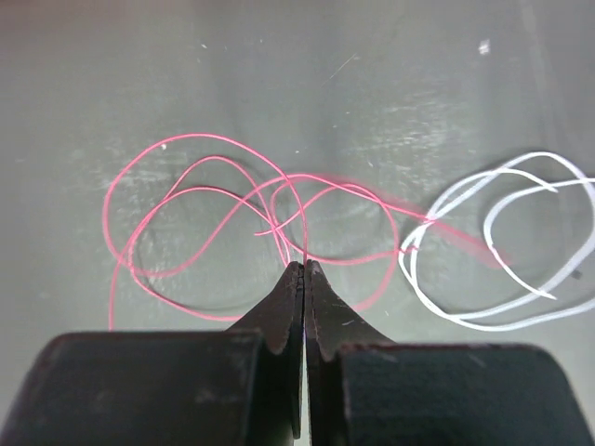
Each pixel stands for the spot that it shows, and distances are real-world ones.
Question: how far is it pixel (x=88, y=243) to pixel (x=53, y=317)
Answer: ~5 centimeters

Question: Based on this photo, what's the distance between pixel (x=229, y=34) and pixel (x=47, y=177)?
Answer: ~12 centimeters

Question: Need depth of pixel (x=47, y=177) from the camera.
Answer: ~18 centimeters

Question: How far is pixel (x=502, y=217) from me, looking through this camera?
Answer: ~21 centimeters

